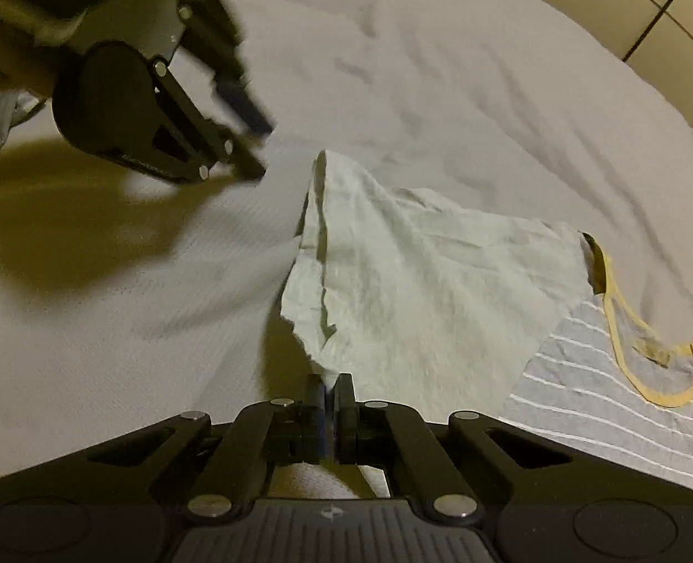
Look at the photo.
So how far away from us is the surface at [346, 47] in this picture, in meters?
Approx. 0.326 m
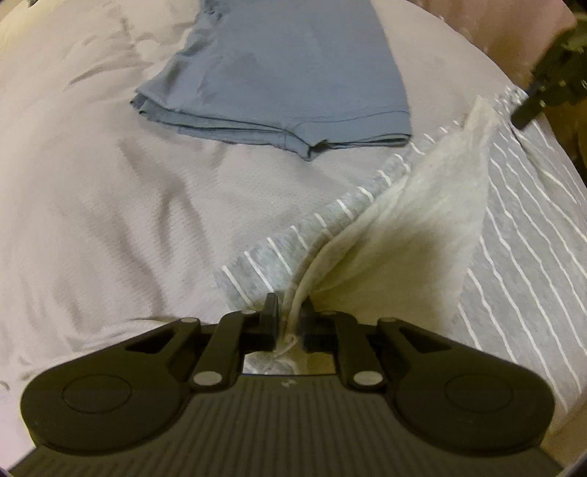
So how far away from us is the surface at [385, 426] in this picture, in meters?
Approx. 0.046 m
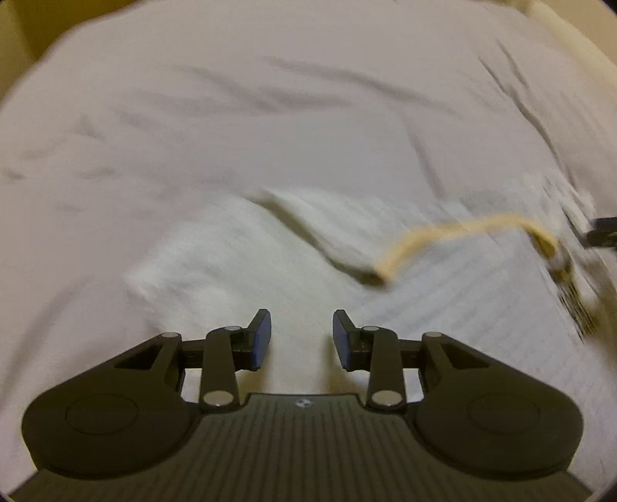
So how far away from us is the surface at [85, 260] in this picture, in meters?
Approx. 0.200 m
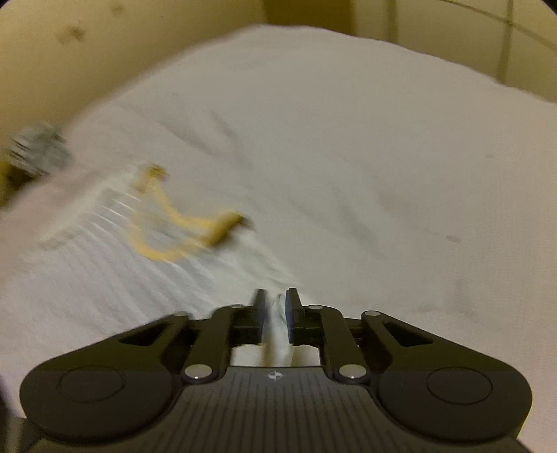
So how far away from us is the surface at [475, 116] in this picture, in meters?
Approx. 0.309 m
